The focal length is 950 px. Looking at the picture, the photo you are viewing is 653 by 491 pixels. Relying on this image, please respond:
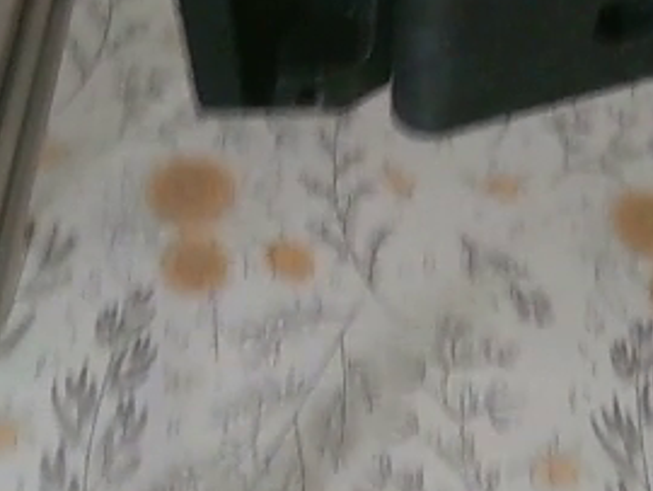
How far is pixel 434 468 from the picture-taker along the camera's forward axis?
339 millimetres

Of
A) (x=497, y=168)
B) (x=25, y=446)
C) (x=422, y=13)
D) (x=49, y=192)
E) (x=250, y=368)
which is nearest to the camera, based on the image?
(x=422, y=13)

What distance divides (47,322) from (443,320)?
6.15 inches

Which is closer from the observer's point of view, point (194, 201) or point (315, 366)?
point (315, 366)

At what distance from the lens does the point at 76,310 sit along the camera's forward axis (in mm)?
363

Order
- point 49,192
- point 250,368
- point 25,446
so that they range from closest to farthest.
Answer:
point 25,446 < point 250,368 < point 49,192

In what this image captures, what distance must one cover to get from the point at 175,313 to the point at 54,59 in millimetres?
161

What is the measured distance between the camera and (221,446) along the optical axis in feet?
1.10

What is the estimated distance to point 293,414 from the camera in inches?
13.62

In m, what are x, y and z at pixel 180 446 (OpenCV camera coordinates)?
(-0.053, 0.072, 0.332)

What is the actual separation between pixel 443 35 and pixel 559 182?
1.214 ft

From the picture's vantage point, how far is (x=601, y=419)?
1.184 ft

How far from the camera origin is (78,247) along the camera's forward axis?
38.3cm

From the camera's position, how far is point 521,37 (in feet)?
0.27

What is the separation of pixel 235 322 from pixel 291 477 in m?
0.07

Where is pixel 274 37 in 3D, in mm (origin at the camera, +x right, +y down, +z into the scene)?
(-5, -19, 89)

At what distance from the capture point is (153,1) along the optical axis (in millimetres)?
486

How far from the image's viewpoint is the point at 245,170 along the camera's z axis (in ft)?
1.38

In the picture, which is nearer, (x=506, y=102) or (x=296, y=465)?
(x=506, y=102)

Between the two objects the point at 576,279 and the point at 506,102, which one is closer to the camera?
the point at 506,102

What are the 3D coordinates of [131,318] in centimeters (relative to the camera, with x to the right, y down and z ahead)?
(-7.6, 2.9, 36.4)

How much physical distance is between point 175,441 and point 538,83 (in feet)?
0.89

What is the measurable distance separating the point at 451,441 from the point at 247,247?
0.12 metres
